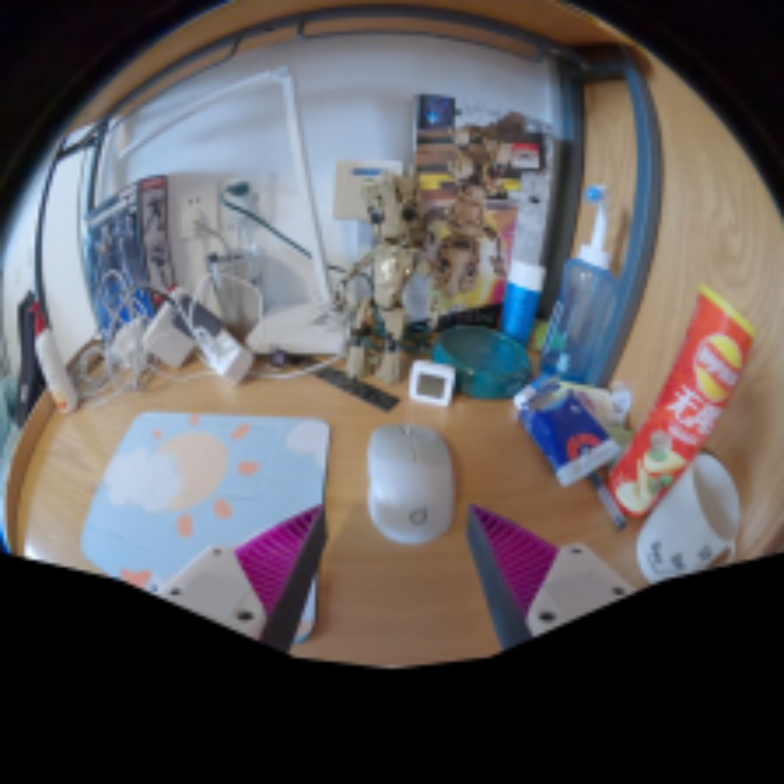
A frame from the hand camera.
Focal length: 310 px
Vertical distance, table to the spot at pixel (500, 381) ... 1.2 in
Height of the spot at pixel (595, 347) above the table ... 2.7 in
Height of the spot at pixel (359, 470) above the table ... 0.0 in
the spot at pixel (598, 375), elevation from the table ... 1.6 in
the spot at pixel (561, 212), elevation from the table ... 8.6 in
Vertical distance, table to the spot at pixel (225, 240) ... 5.8 in
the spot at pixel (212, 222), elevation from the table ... 7.2 in
